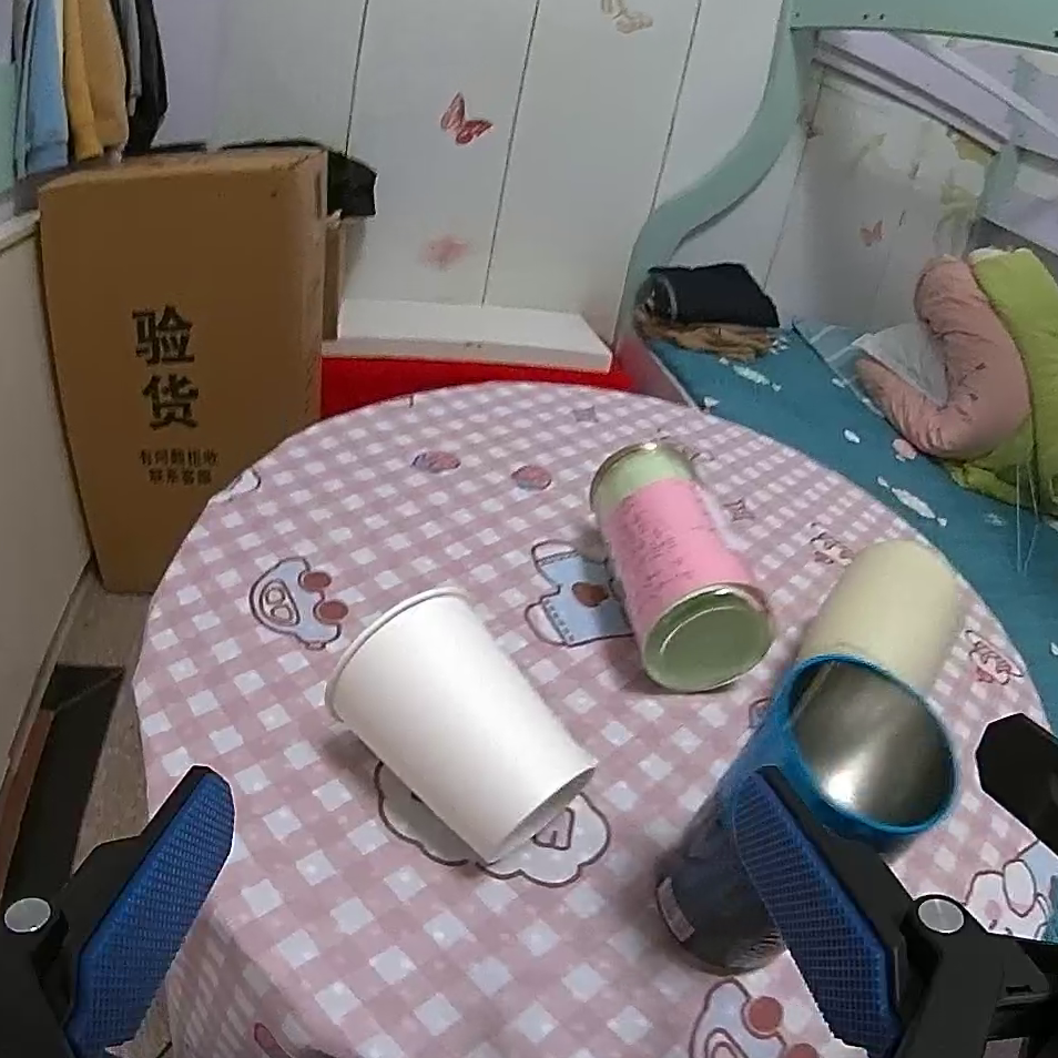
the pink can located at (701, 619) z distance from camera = 292 millimeters
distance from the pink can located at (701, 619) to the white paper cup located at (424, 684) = 132 millimeters
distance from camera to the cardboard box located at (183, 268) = 868 millimeters
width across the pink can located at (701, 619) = 56 millimeters
